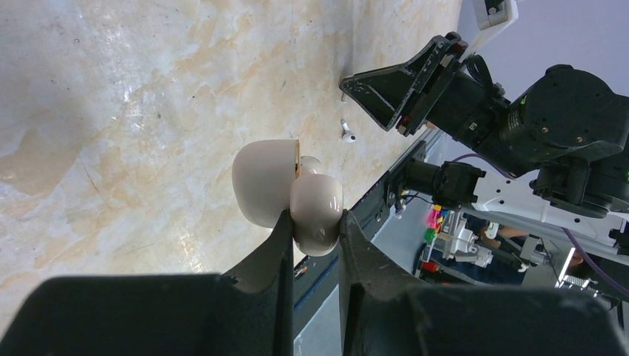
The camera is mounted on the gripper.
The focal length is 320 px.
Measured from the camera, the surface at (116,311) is 32 mm away.
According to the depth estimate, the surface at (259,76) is 267 mm from the camera.
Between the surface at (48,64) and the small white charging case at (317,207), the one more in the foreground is the small white charging case at (317,207).
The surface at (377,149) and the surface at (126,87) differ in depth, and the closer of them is the surface at (126,87).
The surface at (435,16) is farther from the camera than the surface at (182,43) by 363 mm.
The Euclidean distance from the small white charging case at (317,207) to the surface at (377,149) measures 420 mm.
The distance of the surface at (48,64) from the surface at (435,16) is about 581 mm.
